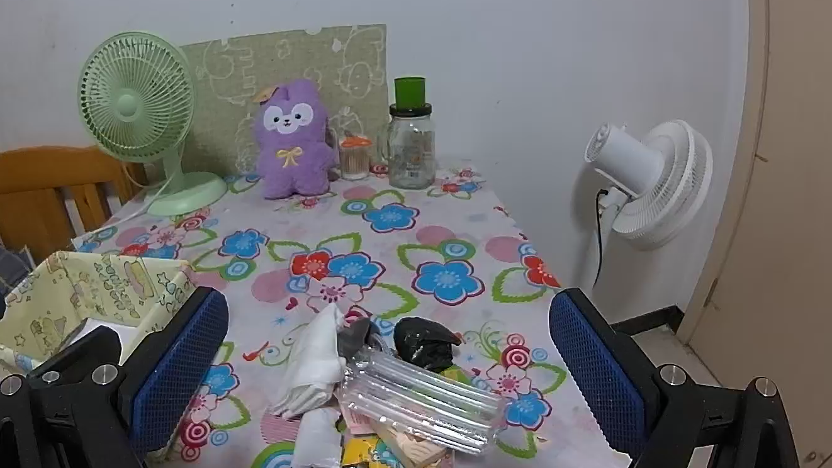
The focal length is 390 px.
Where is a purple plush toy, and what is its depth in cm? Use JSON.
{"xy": [290, 139], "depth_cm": 64.9}
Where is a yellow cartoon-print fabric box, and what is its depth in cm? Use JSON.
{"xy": [94, 290], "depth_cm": 31.3}
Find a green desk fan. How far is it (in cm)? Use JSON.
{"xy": [139, 115], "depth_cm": 50.1}
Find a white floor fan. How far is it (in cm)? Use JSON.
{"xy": [656, 184], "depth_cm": 63.2}
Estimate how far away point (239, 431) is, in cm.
24.4
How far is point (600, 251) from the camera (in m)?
0.737
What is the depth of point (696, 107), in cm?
80.4
